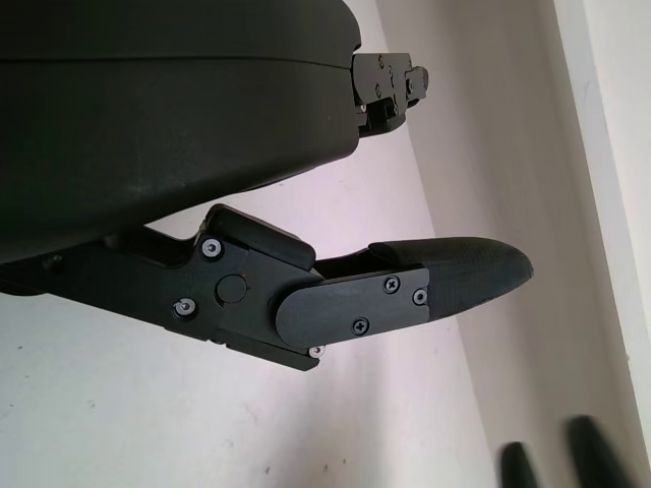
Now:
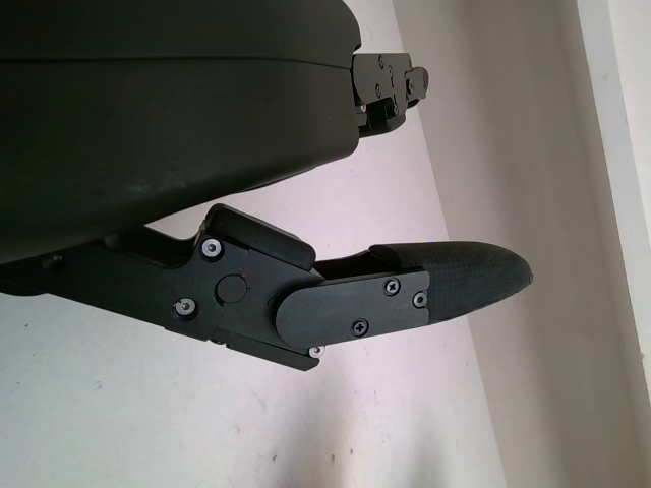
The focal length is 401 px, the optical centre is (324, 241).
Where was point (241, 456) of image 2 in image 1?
[235, 470]
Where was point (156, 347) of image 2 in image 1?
[148, 365]
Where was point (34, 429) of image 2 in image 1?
[28, 452]
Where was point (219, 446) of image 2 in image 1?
[212, 461]
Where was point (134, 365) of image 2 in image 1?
[128, 384]
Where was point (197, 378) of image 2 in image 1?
[190, 394]
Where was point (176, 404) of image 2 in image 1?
[169, 420]
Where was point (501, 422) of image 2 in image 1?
[493, 425]
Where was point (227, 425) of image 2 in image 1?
[220, 440]
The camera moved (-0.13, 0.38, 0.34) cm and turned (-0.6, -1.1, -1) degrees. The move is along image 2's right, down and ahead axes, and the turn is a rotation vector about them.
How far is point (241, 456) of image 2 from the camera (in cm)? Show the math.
In image 1: (235, 470)
Lens distortion: small
Corrected for the turn = (235, 470) rotated by (0.6, 1.1, 1) degrees = (240, 462)
Parallax in y = 462 − 456 = 6 px, too small to triangulate
Depth by eye ≈ 13.3 cm
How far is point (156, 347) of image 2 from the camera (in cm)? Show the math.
In image 1: (148, 365)
Lens distortion: small
Corrected for the turn = (148, 365) rotated by (0.6, 1.1, 1) degrees = (156, 356)
Parallax in y = 356 − 347 = 9 px, too small to triangulate
Depth by eye ≈ 11.6 cm
